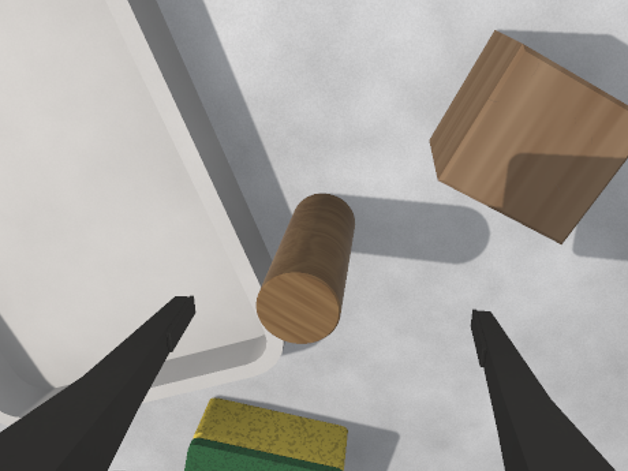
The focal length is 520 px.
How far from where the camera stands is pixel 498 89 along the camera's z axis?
0.488 feet

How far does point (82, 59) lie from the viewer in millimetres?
211

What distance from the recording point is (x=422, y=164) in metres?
0.21

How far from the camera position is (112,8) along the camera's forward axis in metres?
0.18

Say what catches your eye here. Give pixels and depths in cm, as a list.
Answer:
- block (533, 138): 15.3 cm
- cylinder (309, 272): 16.8 cm
- tray (52, 152): 23.1 cm
- sponge (265, 448): 26.3 cm

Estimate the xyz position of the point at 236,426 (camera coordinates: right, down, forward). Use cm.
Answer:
(-3.6, 9.3, 27.0)

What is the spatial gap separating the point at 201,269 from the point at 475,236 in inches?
4.93

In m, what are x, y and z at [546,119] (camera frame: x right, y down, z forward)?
(0.071, -0.035, 0.150)

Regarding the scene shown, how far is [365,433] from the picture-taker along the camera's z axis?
0.28 metres

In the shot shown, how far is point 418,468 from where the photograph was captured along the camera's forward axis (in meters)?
0.29

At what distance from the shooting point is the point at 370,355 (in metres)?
0.26

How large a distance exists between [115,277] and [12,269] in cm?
4.7

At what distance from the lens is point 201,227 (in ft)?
0.78
